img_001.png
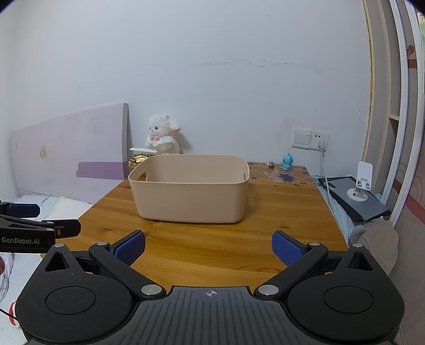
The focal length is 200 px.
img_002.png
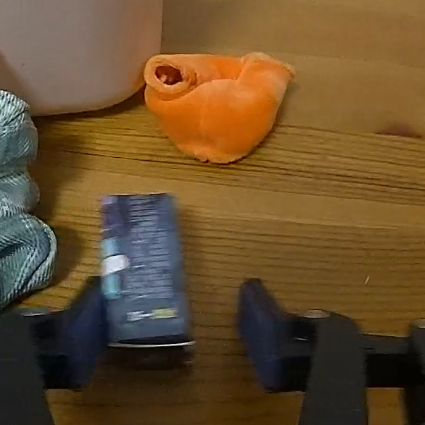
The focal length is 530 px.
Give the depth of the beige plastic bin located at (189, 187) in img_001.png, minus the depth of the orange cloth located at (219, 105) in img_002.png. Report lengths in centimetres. 22.9 centimeters
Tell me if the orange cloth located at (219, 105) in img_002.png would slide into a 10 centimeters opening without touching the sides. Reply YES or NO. YES
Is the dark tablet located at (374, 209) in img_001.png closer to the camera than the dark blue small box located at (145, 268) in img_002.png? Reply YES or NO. NO
